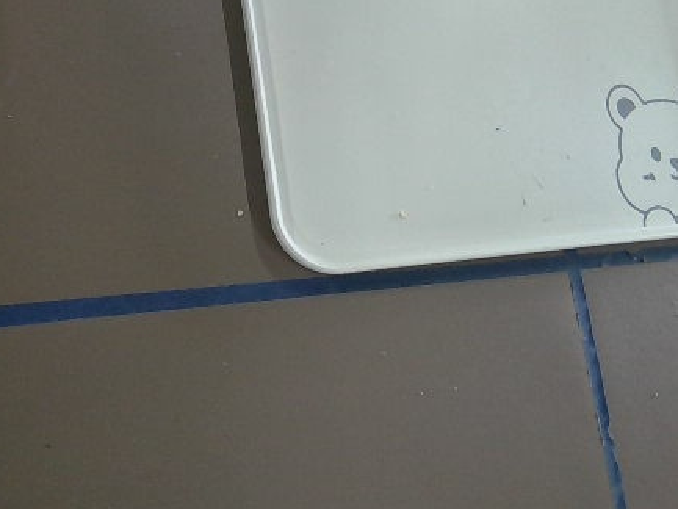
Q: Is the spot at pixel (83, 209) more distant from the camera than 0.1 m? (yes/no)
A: Yes
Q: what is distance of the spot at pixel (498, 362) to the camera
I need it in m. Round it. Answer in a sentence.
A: In camera coordinates, the spot at pixel (498, 362) has a depth of 0.43 m.
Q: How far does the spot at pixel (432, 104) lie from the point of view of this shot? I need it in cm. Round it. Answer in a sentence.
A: Seen from the camera, the spot at pixel (432, 104) lies at a depth of 44 cm.
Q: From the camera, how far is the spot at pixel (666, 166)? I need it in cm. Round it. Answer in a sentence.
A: Looking through the camera, the spot at pixel (666, 166) is about 51 cm away.
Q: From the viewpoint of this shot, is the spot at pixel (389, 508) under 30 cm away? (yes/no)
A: No
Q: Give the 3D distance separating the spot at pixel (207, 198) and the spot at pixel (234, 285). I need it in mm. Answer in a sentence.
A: The Euclidean distance from the spot at pixel (207, 198) to the spot at pixel (234, 285) measures 47 mm.
